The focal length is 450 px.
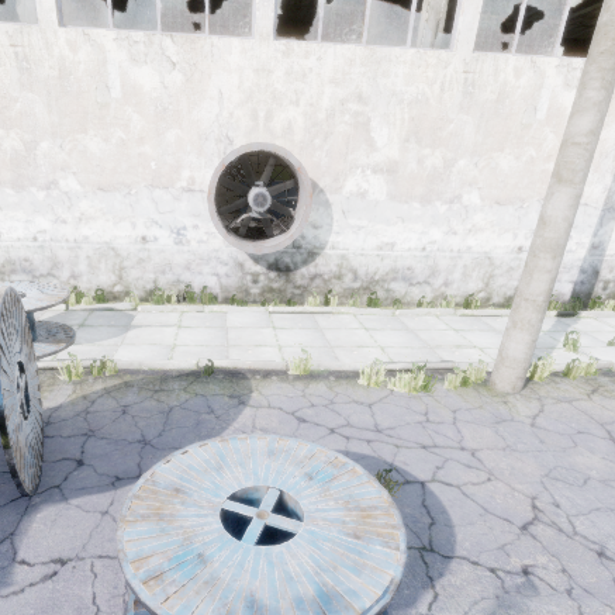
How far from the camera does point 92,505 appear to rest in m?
4.14

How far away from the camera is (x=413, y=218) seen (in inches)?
441

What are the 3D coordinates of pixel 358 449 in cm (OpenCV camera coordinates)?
(62, 181, 560)

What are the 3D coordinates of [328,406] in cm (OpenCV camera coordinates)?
(29, 148, 659)

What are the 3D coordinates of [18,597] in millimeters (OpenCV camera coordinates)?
(-2310, 2321, 3112)

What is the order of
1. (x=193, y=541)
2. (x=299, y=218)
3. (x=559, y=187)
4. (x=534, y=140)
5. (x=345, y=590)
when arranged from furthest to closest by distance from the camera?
(x=534, y=140) > (x=299, y=218) > (x=559, y=187) > (x=193, y=541) > (x=345, y=590)

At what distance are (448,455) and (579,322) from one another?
7.63 meters

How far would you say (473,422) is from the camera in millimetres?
6521

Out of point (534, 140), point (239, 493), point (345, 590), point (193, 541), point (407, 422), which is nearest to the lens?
point (345, 590)

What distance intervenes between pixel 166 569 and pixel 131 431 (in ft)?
10.5

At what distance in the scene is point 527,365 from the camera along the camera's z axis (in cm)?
744

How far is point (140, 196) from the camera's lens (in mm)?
9921

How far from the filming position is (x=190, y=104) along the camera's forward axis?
379 inches

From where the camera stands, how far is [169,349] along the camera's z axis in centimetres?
798

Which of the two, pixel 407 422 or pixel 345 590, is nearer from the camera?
pixel 345 590

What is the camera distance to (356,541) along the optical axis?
9.92 ft

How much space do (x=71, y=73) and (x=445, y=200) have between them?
330 inches

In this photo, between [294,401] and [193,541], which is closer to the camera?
[193,541]

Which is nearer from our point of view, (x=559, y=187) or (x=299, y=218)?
(x=559, y=187)

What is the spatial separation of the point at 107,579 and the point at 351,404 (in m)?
4.12

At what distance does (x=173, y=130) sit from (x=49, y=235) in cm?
360

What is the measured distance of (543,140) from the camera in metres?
11.2

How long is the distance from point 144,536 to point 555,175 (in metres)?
6.82
